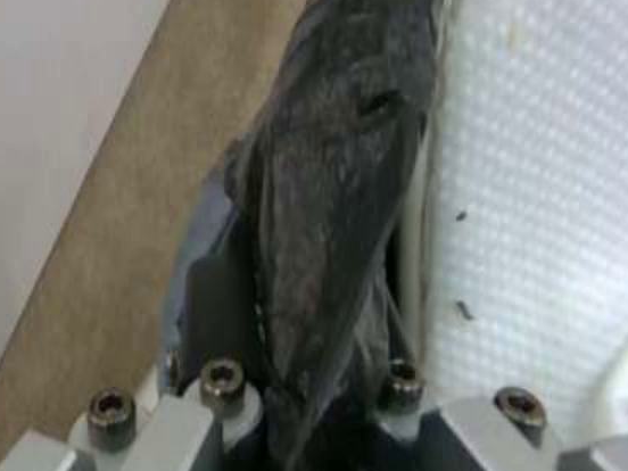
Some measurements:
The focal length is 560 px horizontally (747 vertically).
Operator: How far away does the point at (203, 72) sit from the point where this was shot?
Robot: 69.8 cm.
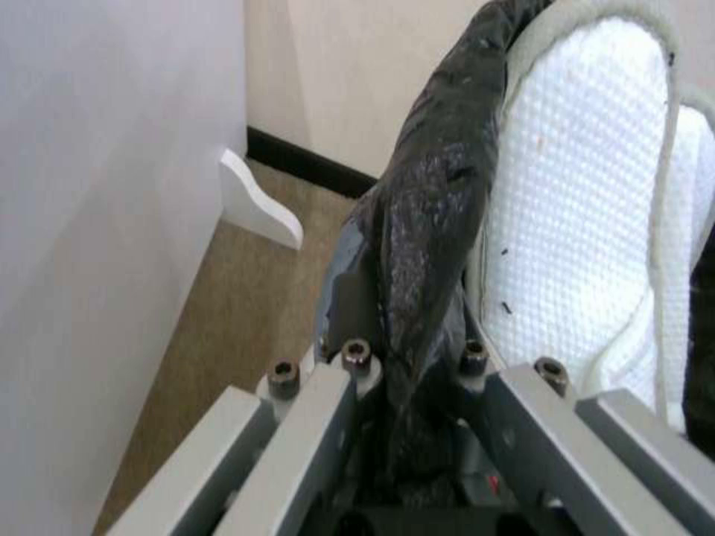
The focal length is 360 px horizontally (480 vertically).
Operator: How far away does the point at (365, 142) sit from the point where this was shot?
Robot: 59.7 cm.
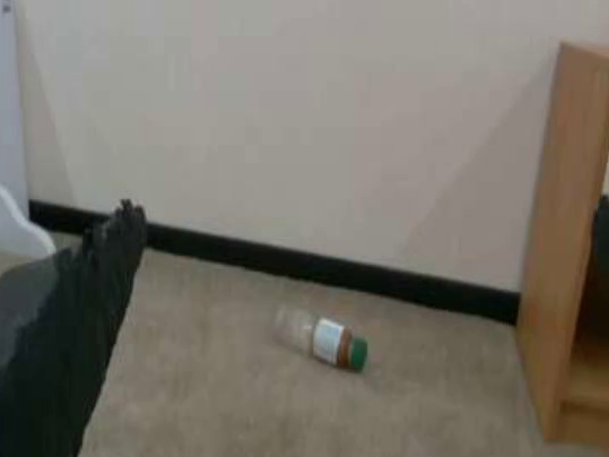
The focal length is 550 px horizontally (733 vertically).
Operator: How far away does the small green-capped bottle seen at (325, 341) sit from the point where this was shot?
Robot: 94.5 cm.
